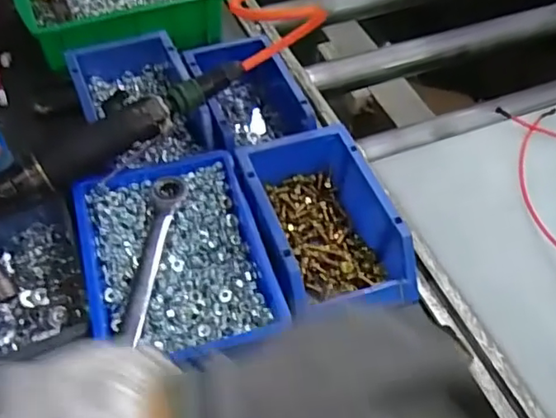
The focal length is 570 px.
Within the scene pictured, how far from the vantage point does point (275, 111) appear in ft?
2.111

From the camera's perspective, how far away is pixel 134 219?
51.1 cm

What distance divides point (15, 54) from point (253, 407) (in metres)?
0.603

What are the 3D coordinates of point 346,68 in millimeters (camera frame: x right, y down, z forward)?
(91, -188, 759)

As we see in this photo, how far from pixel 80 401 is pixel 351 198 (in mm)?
362

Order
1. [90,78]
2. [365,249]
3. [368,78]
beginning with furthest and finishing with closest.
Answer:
[368,78]
[90,78]
[365,249]

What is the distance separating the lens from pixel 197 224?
51.4 cm

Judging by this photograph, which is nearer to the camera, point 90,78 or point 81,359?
point 81,359

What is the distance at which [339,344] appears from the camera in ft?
0.871

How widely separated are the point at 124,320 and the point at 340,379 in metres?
0.226

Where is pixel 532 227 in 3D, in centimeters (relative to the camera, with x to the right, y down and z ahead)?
(26.8, 2.0, 59.7)

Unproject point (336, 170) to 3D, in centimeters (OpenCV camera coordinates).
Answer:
(5.8, -3.8, 56.8)

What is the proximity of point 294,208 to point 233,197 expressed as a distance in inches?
2.71

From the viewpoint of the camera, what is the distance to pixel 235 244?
0.504 m

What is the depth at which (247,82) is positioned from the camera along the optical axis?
662 mm

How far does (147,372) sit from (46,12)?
55.7 cm

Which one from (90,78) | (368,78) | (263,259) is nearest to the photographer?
(263,259)

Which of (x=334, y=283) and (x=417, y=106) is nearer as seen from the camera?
(x=334, y=283)

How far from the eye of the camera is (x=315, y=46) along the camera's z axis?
1117 millimetres

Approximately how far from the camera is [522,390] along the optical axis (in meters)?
0.491

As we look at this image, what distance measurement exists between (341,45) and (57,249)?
2.527 ft

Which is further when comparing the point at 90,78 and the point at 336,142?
the point at 90,78

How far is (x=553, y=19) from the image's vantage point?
0.854 meters
